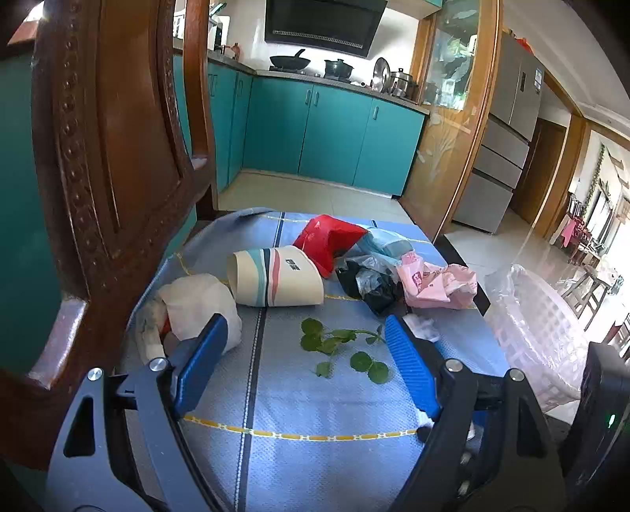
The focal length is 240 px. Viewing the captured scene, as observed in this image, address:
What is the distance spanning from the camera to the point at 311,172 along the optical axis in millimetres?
1752

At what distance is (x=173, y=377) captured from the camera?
0.065 metres

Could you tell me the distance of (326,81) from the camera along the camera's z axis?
1.340 metres

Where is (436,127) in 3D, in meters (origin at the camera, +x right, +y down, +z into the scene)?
(0.930, -0.900, 1.358)

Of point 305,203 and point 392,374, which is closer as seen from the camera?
point 392,374

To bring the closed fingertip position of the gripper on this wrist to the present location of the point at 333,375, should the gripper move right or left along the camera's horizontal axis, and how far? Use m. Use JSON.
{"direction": "right", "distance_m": 0.025}

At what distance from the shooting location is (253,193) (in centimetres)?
147.6

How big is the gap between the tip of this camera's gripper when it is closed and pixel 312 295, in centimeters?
11.3

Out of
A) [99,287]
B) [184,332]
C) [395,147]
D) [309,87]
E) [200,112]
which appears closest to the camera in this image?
[99,287]

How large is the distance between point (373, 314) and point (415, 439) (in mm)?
147

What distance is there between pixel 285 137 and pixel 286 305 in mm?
1621

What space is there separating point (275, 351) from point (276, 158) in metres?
1.686

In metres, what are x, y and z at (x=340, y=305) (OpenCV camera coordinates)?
(0.039, 0.057, 0.265)

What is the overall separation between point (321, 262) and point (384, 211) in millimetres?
1470

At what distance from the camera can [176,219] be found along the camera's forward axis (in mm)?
222

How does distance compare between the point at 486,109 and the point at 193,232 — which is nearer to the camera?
the point at 193,232

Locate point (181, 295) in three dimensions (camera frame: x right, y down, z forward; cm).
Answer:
(-8.8, 3.0, 15.5)

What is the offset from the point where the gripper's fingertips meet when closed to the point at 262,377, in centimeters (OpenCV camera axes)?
(-3.6, 6.9, 5.2)

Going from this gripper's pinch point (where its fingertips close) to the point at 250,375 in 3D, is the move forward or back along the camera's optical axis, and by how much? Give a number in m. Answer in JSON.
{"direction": "forward", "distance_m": 0.052}

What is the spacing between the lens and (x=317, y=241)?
0.304 m

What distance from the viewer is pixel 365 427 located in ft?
0.506

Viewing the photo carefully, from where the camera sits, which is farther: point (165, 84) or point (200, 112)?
point (200, 112)

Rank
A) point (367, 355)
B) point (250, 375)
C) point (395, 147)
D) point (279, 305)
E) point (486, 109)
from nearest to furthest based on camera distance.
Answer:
1. point (250, 375)
2. point (367, 355)
3. point (279, 305)
4. point (486, 109)
5. point (395, 147)

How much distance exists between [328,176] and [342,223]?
61.56 inches

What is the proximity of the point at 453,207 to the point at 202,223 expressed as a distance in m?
1.367

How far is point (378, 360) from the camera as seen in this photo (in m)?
0.210

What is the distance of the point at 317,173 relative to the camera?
175.7cm
